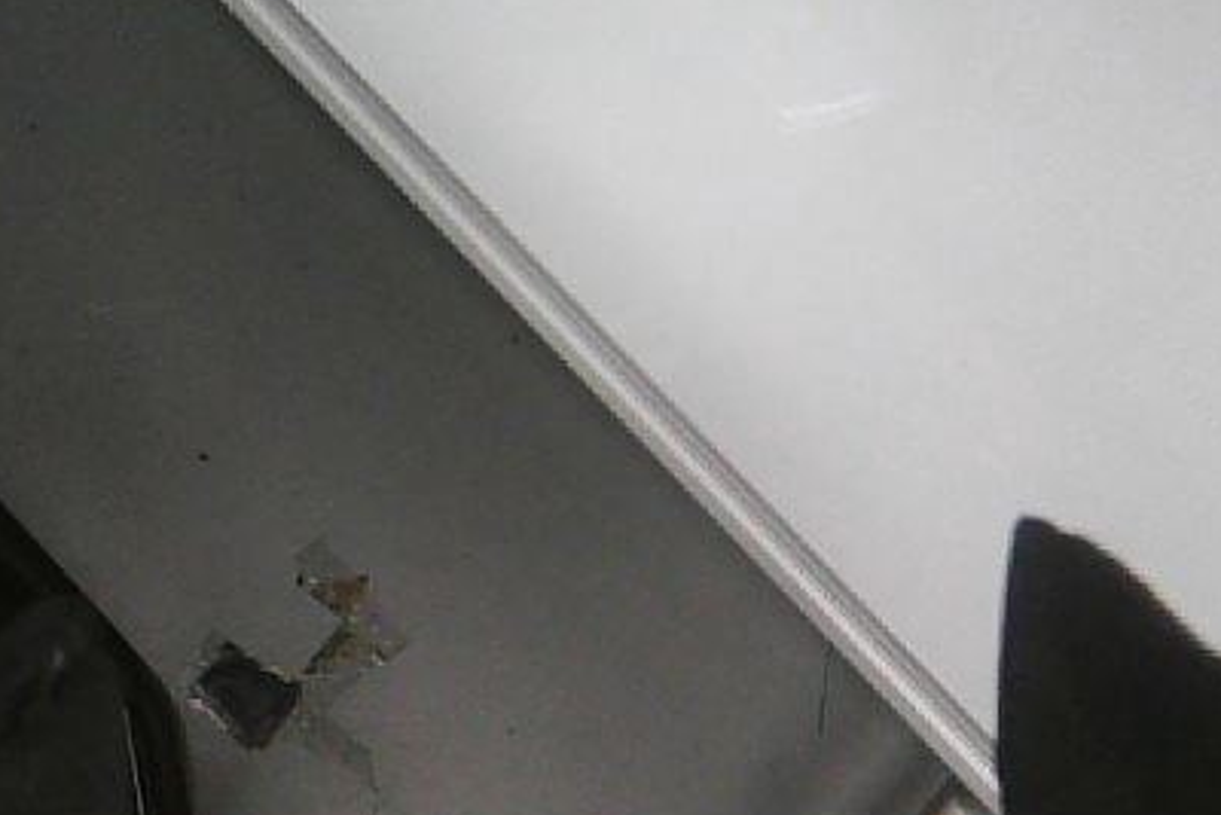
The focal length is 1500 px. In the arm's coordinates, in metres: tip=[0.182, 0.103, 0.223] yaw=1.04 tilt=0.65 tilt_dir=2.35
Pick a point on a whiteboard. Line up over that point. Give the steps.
Whiteboard: at (963, 19)
Where the gripper would land: (303, 703)
Gap right in the picture ≈ 0.116 m
Gap up in the picture ≈ 0.136 m
Picture right, in the arm's axes = (cos(yaw), sin(yaw)) = (cos(1.04), sin(1.04)) = (0.506, 0.862)
Picture up, in the arm's axes = (-sin(yaw), cos(yaw)) = (-0.862, 0.506)
Move = gap right × picture right + gap up × picture up = 0.116 × (0.506, 0.862) + 0.136 × (-0.862, 0.506) = (-0.059, 0.169) m
New position = tip + move = (0.182, 0.103) + (-0.059, 0.169) = (0.123, 0.272) m
Length of the move = √((-0.059)² + 0.169²) = 0.179 m
Already lined up (within 0.02 m)? 0.179 ≥ 0.02, so no
